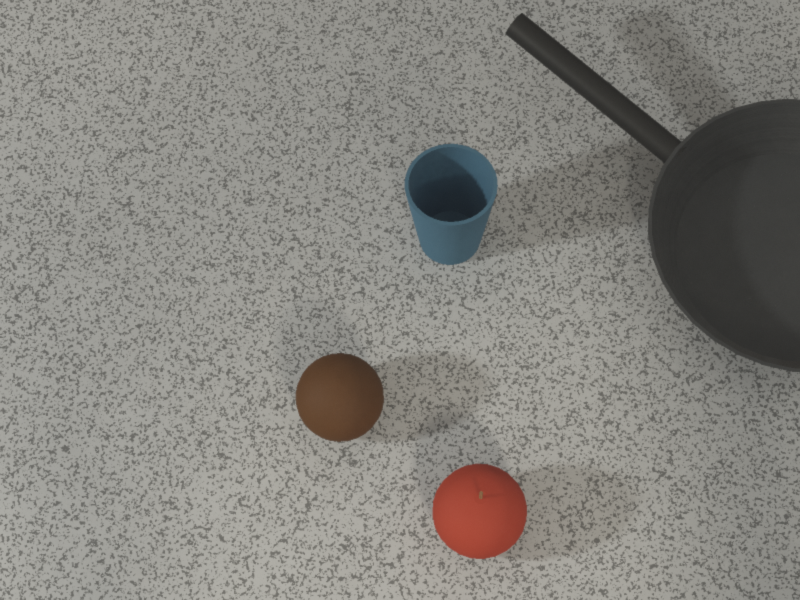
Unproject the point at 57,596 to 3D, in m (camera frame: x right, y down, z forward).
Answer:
(-0.252, 0.219, 1.238)

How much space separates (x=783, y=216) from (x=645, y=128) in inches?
5.28

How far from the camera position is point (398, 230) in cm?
136.2

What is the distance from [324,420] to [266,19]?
15.69 inches

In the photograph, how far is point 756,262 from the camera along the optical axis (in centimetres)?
134.0

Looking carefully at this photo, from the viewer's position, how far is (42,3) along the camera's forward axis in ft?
4.80

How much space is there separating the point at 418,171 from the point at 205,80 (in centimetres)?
23.7

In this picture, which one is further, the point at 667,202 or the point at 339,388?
the point at 667,202

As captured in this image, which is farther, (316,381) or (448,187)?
(448,187)

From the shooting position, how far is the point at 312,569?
4.079 ft

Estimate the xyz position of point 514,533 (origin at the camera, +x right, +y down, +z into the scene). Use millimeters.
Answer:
(82, 168, 1206)

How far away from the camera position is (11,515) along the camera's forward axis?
1.26 meters

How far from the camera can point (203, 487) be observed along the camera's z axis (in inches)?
50.07

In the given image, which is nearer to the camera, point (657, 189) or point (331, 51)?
point (657, 189)

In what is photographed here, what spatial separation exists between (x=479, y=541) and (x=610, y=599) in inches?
4.45

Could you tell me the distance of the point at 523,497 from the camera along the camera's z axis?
1218 mm

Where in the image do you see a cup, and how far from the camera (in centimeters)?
(450, 198), 134.9 centimeters

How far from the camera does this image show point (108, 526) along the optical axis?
1.26 meters
